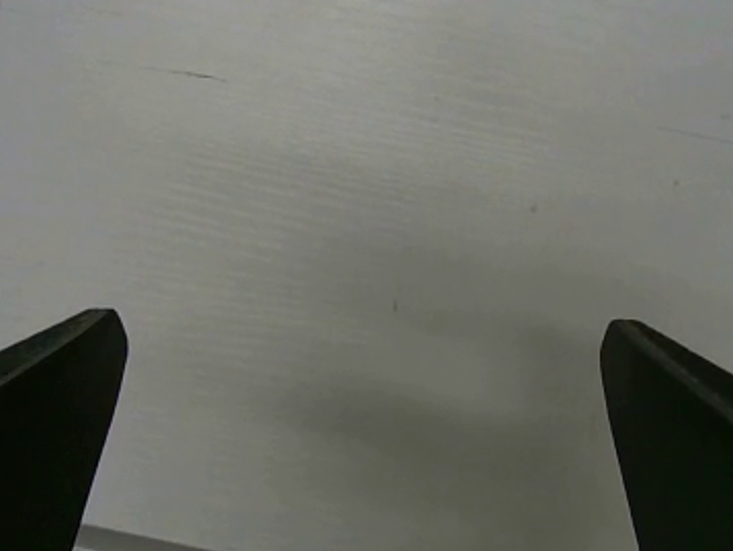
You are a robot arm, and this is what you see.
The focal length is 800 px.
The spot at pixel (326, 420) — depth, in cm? 25.6 cm from the camera.
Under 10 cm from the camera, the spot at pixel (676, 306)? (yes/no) no
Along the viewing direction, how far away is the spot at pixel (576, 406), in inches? That's 9.6 in.
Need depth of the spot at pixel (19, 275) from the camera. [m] Roughly 0.254 m.
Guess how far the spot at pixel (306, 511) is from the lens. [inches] Roughly 10.5 in from the viewpoint.
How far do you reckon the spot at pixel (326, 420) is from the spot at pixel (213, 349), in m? Looks like 0.042 m.
